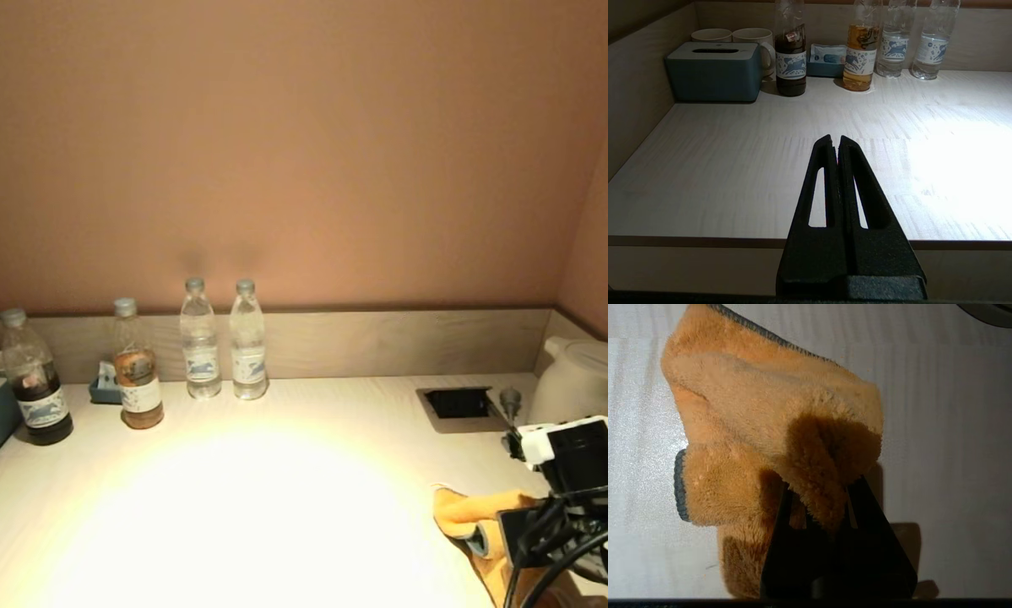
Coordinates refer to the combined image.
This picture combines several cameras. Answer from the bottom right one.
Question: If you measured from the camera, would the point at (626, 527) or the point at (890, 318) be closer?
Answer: The point at (626, 527).

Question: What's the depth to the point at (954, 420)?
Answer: 215 mm.

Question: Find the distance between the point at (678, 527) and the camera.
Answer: 174 mm.

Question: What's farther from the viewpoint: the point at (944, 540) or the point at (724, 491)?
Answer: The point at (944, 540).

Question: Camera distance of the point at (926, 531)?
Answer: 207 mm.

